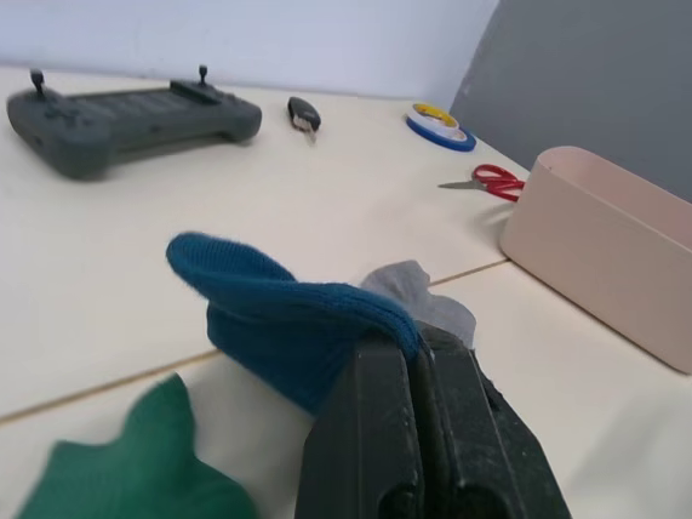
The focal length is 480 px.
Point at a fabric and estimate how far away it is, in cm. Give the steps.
Position in the image: (401, 281)
Endpoints: (379, 268), (474, 326)
Apparent size = √((474 − 379)² + (326 − 268)²) = 111 px
Physical size ≈ 8.2 cm
Depth = focal length × physical size ÷ apparent size = 480 × 8.2 ÷ 111 = 35.5 cm
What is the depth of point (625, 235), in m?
0.40
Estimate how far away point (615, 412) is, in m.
0.34
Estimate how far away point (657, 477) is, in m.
0.30
